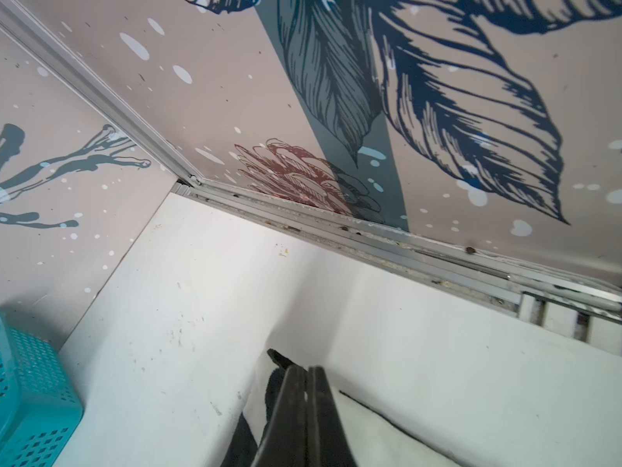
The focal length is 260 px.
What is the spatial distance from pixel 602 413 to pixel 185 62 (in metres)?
0.481

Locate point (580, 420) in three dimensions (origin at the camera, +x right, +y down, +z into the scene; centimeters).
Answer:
(20.5, 13.3, 20.7)

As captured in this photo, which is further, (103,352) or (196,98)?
(103,352)

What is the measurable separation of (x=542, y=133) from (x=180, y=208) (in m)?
0.532

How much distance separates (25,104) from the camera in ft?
1.339

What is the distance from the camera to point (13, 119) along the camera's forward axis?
40.3cm

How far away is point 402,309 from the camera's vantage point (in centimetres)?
28.5

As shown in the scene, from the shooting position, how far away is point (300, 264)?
0.354m

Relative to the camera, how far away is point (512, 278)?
10.82 inches

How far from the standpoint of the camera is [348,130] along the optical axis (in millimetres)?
257

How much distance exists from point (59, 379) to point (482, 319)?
0.581 metres

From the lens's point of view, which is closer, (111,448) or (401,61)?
(401,61)

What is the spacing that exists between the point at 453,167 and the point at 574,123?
81mm

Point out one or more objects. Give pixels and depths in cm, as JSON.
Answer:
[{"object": "cloth", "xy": [366, 424], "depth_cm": 24.9}]

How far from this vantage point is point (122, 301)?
45.3 cm

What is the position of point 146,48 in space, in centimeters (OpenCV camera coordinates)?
(-19.4, -20.3, 29.9)

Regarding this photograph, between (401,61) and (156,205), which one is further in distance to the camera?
(156,205)

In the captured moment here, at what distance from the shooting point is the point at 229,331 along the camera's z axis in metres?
0.346
